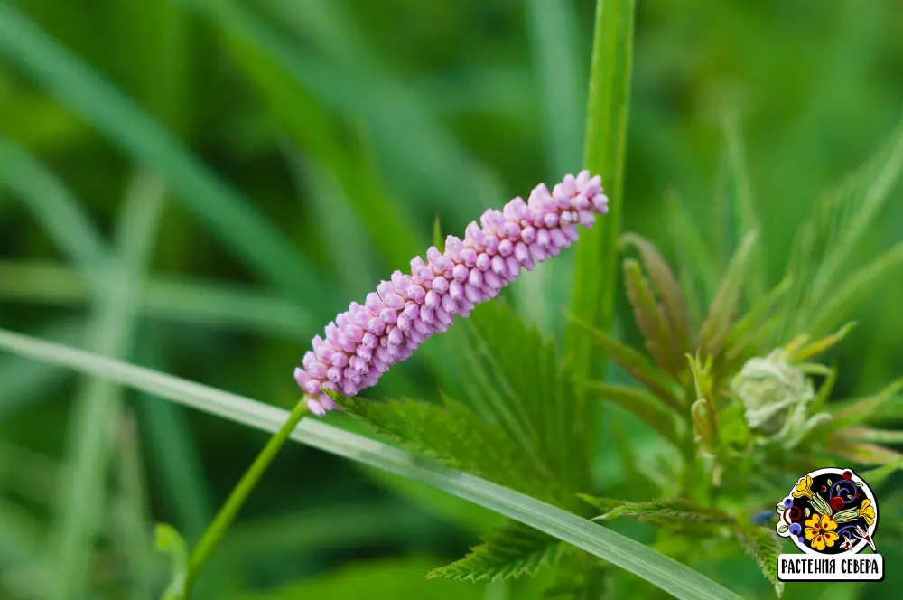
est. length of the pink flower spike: 5.7 cm
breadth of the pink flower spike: 1.2 cm
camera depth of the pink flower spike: 19.7 cm
